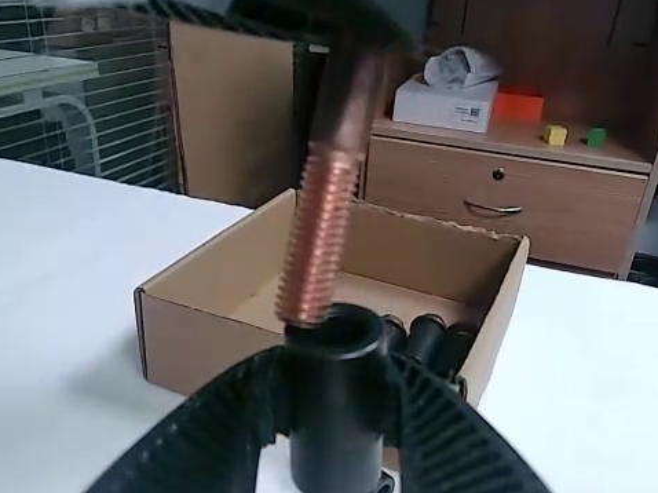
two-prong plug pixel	can't see any two-prong plug
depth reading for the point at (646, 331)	17.4 inches
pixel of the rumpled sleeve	no rumpled sleeve in view
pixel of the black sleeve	(337, 424)
